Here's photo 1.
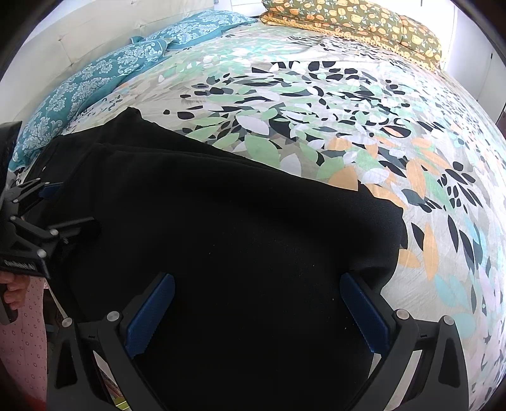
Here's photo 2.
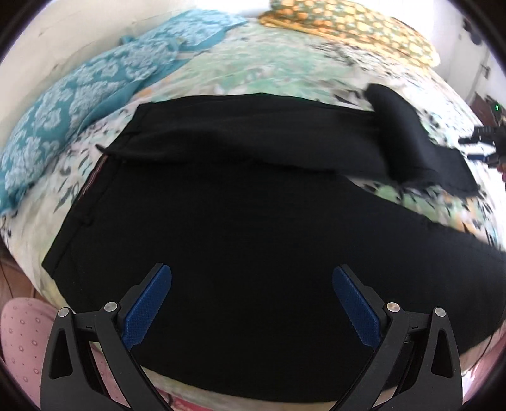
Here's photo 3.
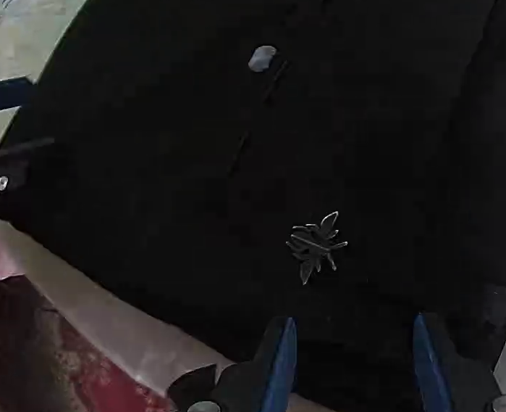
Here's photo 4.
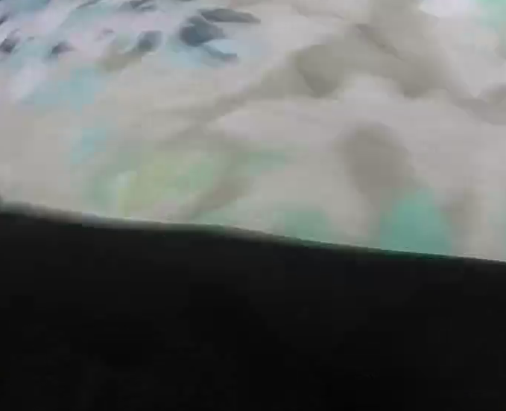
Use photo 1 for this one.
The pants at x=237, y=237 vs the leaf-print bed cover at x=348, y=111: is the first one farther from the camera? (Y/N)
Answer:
N
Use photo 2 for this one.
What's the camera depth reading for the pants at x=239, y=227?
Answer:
about 16.7 cm
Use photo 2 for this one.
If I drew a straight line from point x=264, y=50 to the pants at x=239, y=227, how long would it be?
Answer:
about 60.2 cm
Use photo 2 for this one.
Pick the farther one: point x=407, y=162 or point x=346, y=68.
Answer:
point x=346, y=68
